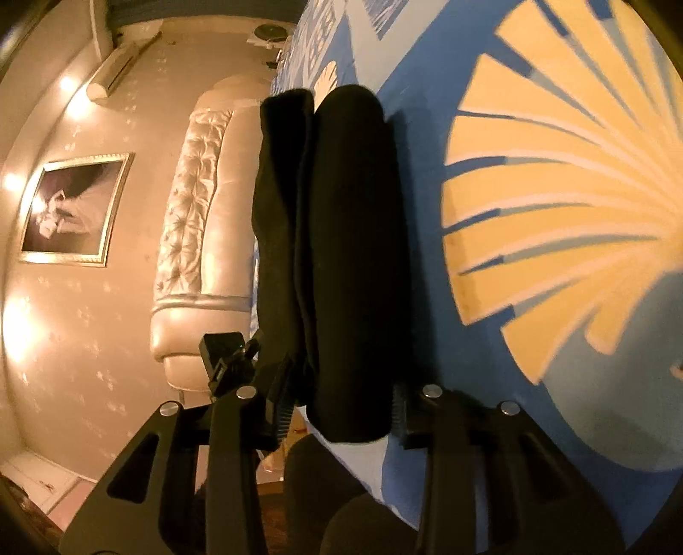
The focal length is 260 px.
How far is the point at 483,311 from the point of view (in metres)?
0.072

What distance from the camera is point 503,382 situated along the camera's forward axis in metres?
0.062

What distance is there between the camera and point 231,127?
1302 millimetres

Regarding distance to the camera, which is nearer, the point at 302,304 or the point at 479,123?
the point at 479,123

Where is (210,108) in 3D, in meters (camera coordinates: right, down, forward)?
(-0.871, -1.109, 1.317)

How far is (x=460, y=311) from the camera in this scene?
0.268 feet

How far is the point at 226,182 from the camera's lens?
1.238 m

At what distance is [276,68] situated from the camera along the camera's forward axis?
4.831 ft

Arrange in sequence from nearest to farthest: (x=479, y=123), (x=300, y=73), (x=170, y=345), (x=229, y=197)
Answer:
(x=479, y=123)
(x=300, y=73)
(x=170, y=345)
(x=229, y=197)

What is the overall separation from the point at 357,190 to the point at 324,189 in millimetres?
13

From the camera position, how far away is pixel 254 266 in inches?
45.75

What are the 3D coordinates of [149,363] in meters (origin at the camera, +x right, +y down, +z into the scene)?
(-1.144, 0.519, 1.188)

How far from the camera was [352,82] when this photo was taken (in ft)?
0.569

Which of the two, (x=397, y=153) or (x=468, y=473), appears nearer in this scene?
(x=468, y=473)

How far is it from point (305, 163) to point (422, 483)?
14.9cm

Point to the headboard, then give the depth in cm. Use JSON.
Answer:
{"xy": [192, 239], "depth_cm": 117.8}

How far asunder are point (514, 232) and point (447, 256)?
0.099ft

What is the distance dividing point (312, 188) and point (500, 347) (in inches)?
3.61

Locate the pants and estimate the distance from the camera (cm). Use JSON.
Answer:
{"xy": [342, 235], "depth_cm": 9.7}
